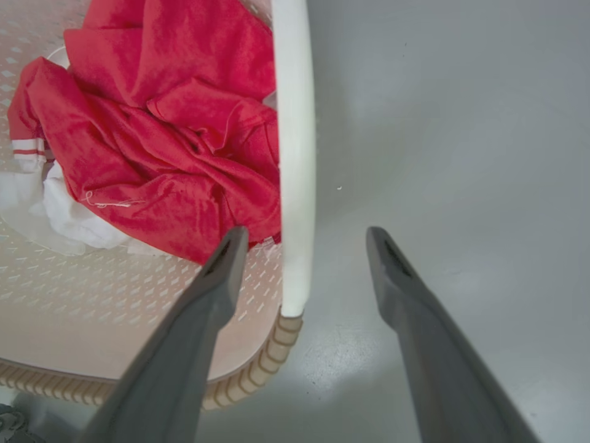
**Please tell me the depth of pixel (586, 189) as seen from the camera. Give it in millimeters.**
238mm

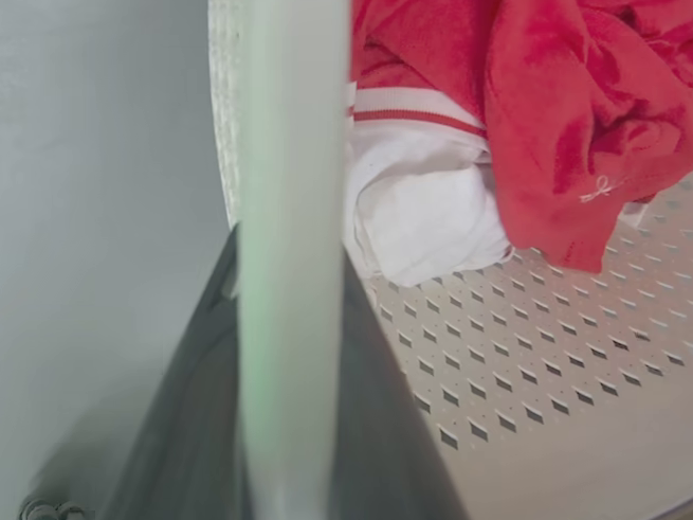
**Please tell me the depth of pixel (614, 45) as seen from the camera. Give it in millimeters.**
227mm

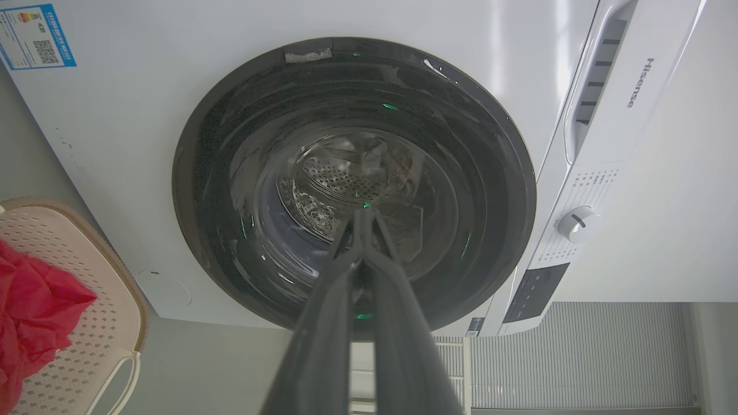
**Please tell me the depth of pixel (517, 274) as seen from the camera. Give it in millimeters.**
500mm

